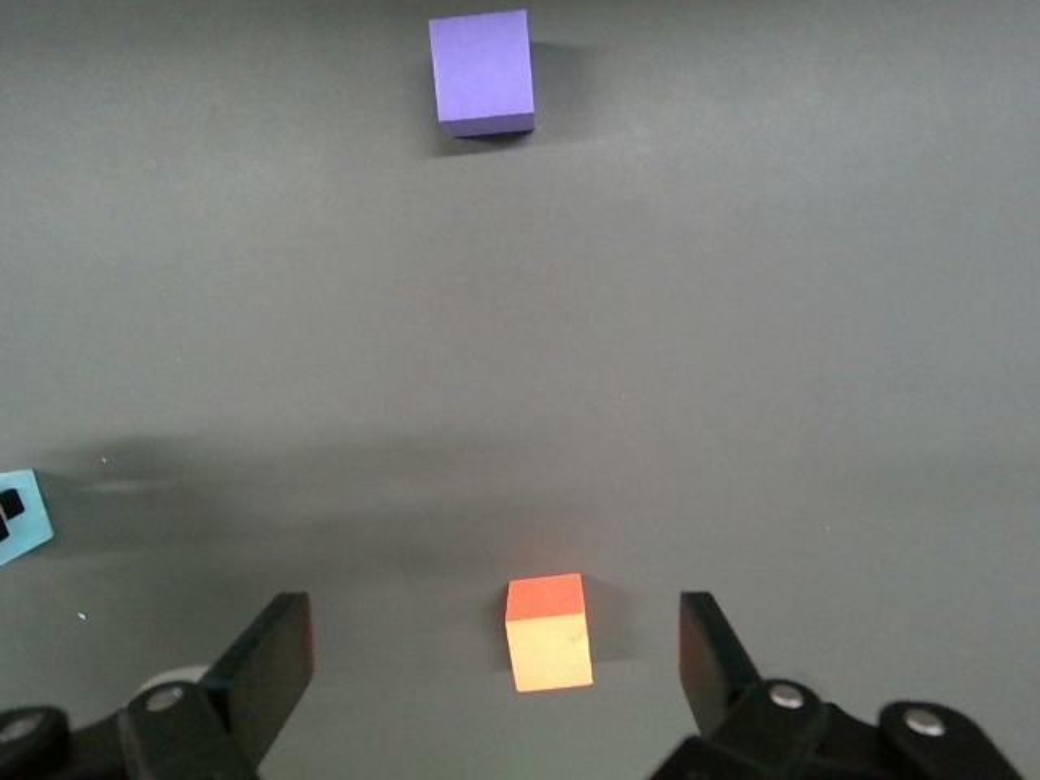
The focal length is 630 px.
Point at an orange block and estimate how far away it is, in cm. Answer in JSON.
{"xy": [545, 642], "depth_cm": 48.0}
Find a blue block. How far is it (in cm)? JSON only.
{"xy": [18, 517], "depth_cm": 50.6}
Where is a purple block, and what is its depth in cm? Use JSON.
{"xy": [485, 69], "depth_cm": 38.7}
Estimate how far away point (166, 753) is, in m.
0.093
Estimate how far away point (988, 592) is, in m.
0.521
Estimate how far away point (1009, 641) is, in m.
0.530
